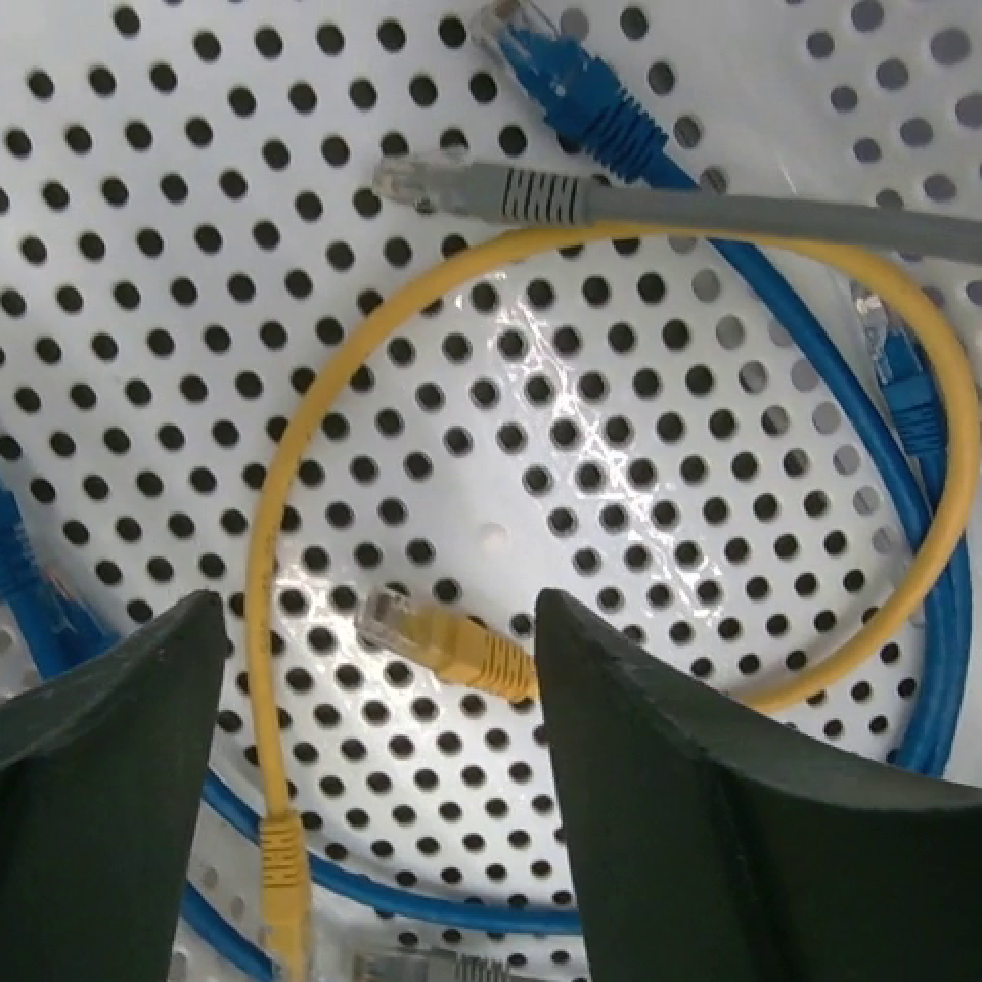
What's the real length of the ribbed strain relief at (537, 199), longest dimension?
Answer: 1.3 cm
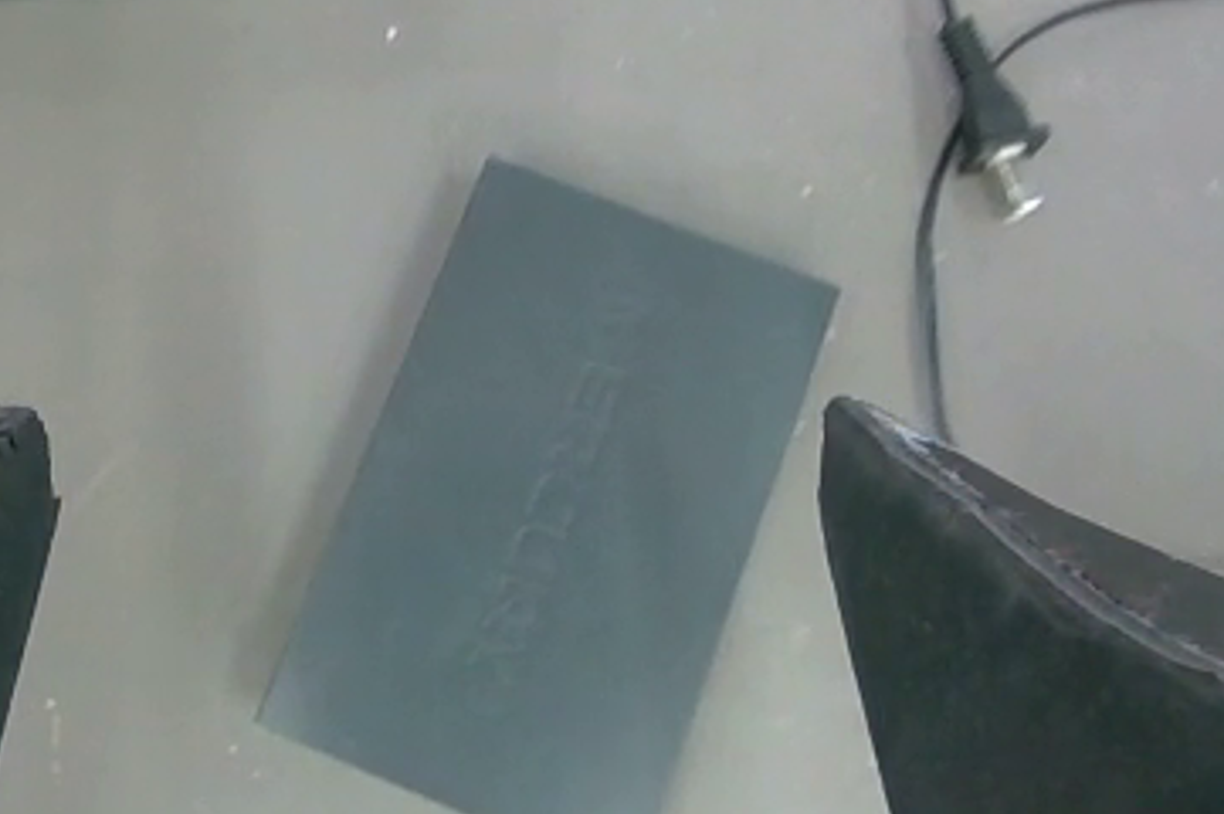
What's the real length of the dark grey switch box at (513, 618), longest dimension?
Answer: 15.4 cm
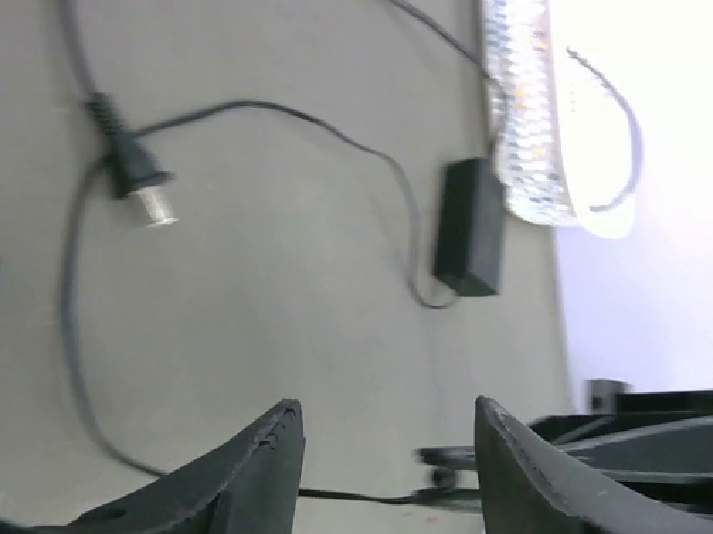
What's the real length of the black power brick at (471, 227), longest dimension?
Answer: 11.7 cm
